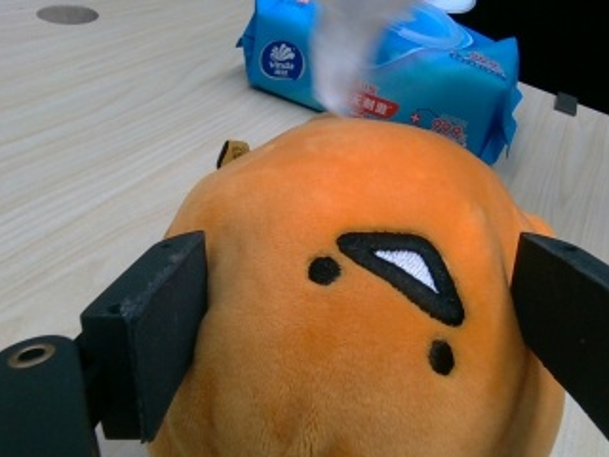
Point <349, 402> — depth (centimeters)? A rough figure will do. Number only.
7

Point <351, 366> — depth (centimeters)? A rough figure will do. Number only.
7

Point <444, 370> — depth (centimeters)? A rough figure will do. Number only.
8

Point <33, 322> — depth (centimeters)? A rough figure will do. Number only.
17

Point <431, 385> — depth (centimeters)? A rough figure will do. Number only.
7

